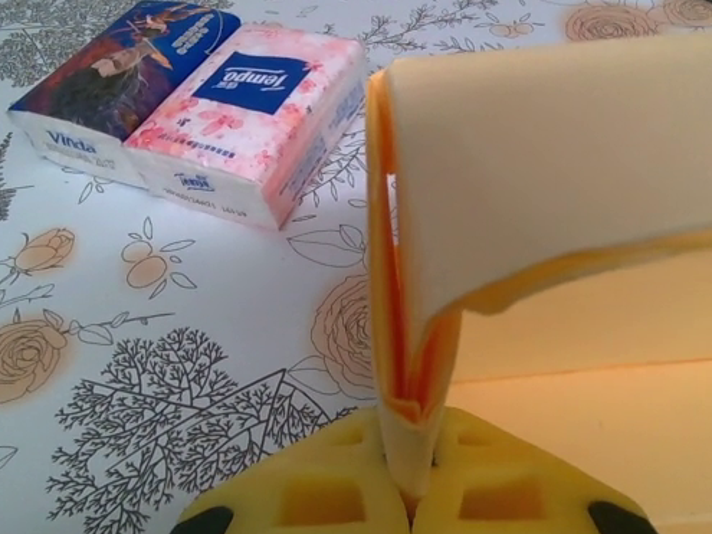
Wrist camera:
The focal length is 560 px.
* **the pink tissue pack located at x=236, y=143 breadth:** 5.4 cm.
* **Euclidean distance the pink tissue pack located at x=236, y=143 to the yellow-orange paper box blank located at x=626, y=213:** 14.0 cm.
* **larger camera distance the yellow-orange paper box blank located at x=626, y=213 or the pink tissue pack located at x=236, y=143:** The pink tissue pack.
